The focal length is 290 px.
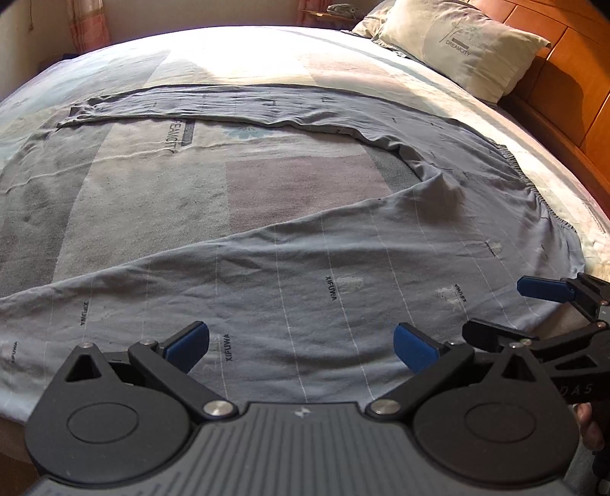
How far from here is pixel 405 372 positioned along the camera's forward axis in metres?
0.175

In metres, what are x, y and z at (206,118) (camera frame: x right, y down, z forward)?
(-0.132, -0.193, 0.347)

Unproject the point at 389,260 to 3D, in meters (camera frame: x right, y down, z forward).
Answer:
(0.072, 0.002, 0.225)

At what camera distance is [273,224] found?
9.19 inches

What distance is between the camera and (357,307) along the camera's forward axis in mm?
200

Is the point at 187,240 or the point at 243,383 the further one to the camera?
the point at 187,240

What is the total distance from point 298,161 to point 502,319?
0.265 m

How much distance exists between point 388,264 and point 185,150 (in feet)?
0.834

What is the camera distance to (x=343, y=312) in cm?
19.7

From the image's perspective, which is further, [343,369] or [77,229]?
[77,229]

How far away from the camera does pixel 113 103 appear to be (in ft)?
1.224

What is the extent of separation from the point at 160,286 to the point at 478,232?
312 mm

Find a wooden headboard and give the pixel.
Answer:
(564,84)

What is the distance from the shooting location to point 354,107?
16.32 inches

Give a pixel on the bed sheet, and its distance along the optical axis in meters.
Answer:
(152,183), 0.256 meters

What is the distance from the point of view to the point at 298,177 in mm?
284

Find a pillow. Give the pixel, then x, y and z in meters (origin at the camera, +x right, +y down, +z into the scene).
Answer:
[464, 50], at (0.521, -0.662, 0.611)

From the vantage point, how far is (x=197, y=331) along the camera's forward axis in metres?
0.123

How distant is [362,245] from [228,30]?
122.1 cm

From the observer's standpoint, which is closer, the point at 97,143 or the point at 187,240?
the point at 187,240
